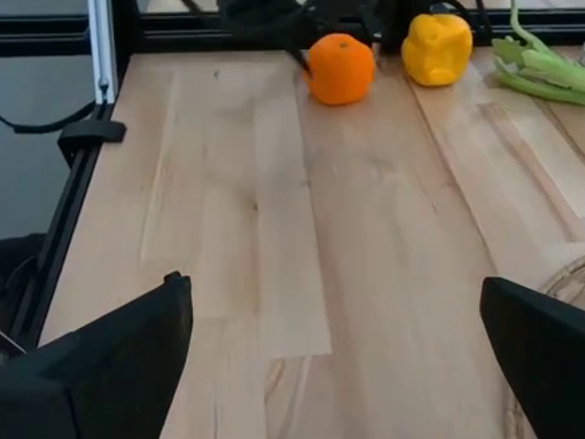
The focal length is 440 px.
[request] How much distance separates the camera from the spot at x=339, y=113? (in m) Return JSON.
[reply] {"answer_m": 0.470}
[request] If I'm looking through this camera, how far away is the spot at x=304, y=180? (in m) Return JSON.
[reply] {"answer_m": 0.399}
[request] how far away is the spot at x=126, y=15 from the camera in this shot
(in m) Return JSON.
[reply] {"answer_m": 0.519}
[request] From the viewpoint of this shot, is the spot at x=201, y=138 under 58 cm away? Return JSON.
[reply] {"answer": true}
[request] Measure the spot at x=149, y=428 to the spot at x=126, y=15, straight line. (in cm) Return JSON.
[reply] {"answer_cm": 54.8}
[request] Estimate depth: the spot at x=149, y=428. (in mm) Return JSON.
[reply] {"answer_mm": 83}
